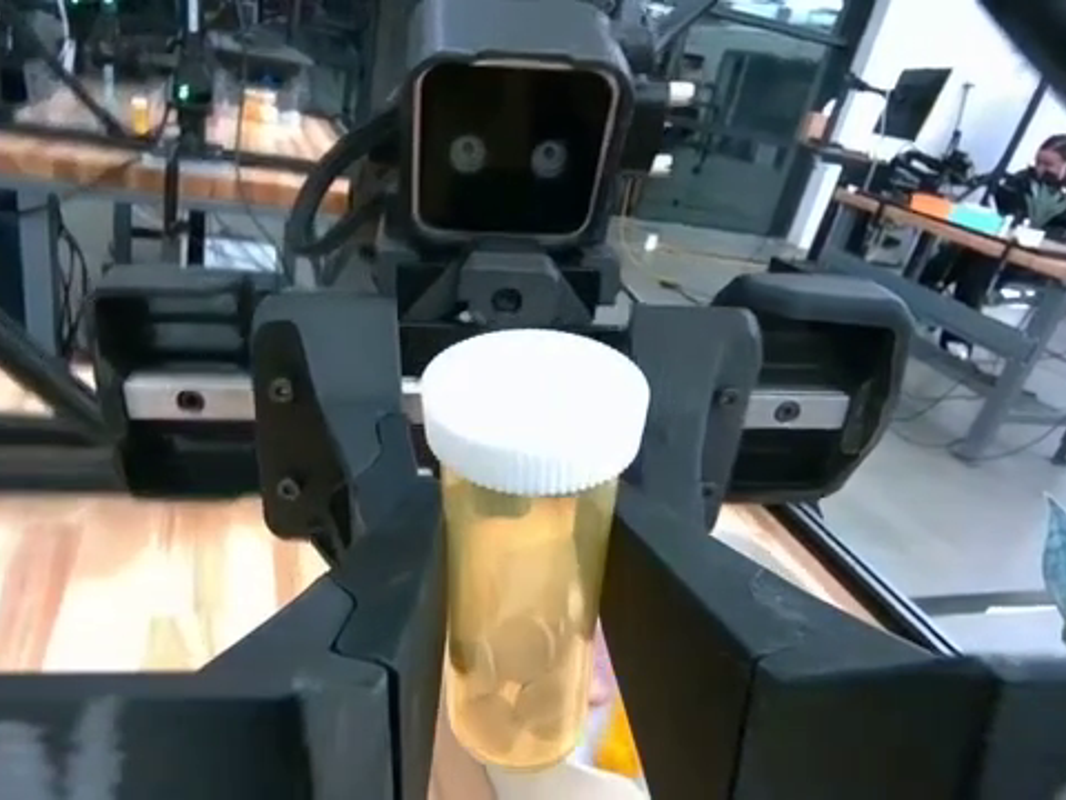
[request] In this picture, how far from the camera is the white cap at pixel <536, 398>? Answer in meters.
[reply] Somewhere near 0.080 meters.
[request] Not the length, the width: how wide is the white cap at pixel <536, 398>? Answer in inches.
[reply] Somewhere near 1.0 inches.
